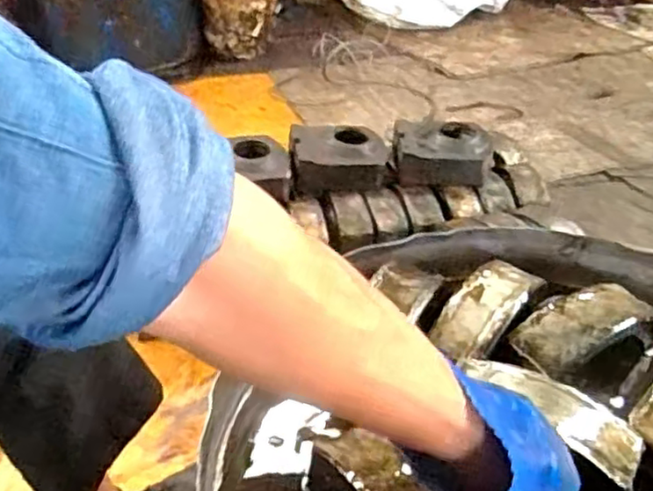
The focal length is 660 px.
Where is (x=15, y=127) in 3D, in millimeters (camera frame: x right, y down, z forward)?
(-113, -43, 235)

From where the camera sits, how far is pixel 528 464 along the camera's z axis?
43.7cm

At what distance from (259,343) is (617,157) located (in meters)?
1.846

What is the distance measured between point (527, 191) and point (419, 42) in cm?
150.0

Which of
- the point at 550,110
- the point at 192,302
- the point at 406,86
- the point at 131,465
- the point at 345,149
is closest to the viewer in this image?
the point at 192,302

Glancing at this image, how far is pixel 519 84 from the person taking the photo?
2424 millimetres

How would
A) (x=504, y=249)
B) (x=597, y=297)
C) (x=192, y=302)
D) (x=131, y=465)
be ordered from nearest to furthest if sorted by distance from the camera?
(x=192, y=302), (x=597, y=297), (x=504, y=249), (x=131, y=465)

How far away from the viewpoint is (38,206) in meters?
0.249

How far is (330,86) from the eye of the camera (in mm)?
2325

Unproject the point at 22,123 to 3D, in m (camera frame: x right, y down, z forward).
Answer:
(-0.112, -0.045, 0.237)

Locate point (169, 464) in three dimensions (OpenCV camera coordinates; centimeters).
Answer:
(-24.2, 33.5, 99.8)

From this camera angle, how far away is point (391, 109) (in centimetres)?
221.4

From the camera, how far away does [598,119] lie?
6.992 ft

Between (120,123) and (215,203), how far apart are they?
0.051 metres

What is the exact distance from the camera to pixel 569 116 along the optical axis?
2.140 m

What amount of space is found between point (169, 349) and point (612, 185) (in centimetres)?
121.0

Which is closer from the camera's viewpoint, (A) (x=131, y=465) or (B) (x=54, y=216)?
(B) (x=54, y=216)

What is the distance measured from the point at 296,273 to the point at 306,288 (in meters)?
0.010

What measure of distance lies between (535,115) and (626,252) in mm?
1509

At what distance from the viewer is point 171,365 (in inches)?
46.12

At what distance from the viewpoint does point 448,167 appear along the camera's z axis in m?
1.335

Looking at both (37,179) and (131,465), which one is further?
(131,465)

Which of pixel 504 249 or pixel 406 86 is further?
pixel 406 86
